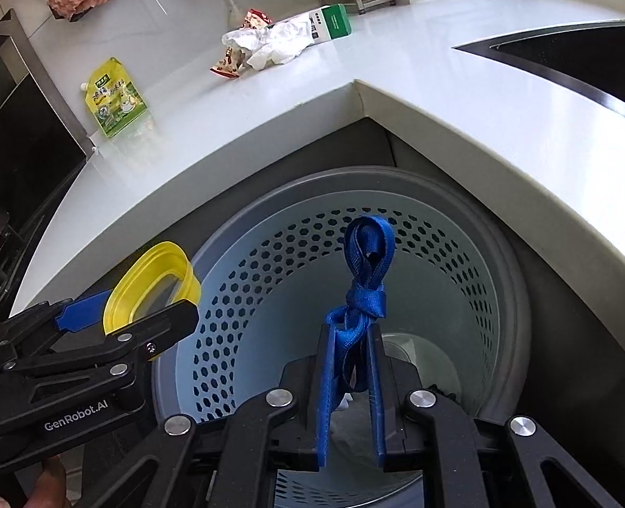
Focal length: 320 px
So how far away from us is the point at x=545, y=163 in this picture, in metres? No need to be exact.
approximately 0.11 m
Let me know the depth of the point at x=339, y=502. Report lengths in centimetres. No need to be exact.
approximately 15 cm
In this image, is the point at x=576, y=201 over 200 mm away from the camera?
no
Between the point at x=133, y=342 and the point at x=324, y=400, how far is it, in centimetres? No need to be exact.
approximately 9 cm
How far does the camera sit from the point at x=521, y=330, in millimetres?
approximately 132 mm
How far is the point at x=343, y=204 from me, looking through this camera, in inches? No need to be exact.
approximately 11 in
